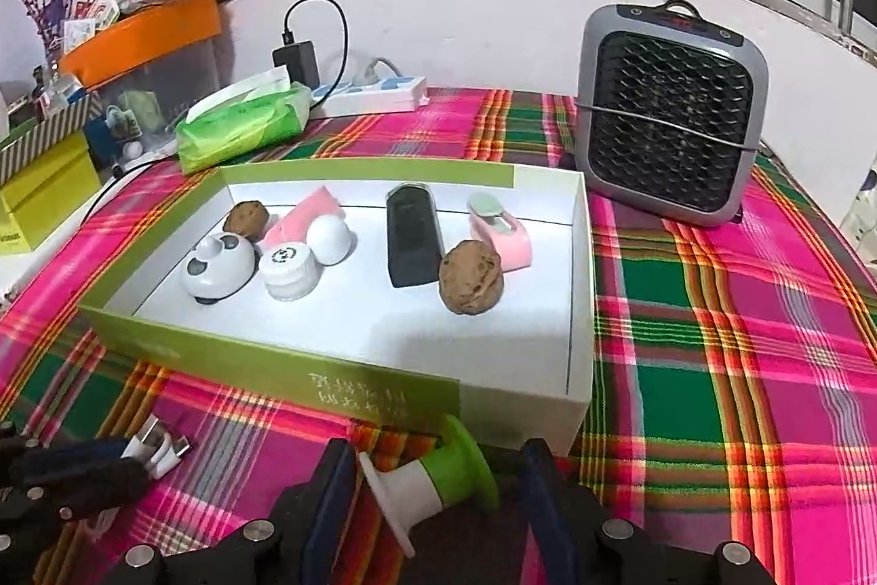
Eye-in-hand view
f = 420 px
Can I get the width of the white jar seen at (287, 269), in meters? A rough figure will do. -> 0.03 m
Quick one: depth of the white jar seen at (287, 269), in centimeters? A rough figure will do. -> 19 cm
